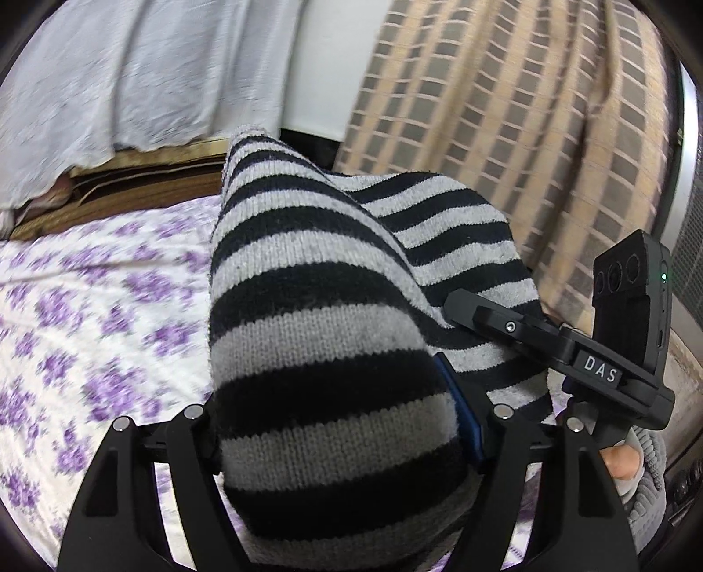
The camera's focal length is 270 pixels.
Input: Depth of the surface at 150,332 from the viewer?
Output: 23.0 centimeters
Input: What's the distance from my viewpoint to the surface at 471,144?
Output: 44.4 centimeters
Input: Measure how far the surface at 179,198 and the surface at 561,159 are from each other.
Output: 75.1 centimeters
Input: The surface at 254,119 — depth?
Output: 58.0 centimeters
